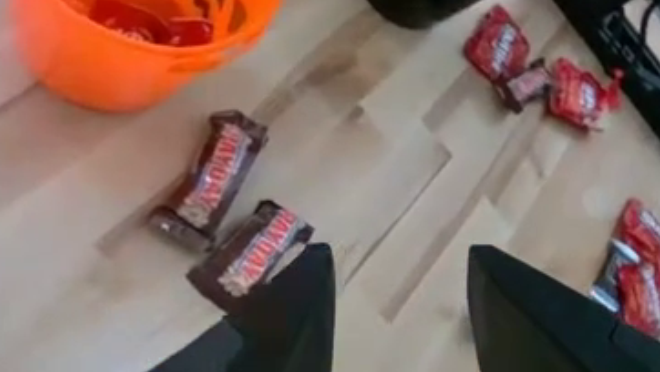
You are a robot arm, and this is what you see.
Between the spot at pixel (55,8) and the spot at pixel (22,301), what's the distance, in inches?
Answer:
6.3 inches
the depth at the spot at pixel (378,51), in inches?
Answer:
19.6 inches
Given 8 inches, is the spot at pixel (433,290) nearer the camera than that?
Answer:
no
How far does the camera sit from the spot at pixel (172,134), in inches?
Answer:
15.2 inches
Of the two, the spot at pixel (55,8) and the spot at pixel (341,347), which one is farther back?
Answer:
the spot at pixel (341,347)
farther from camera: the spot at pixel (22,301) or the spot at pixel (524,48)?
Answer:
the spot at pixel (524,48)
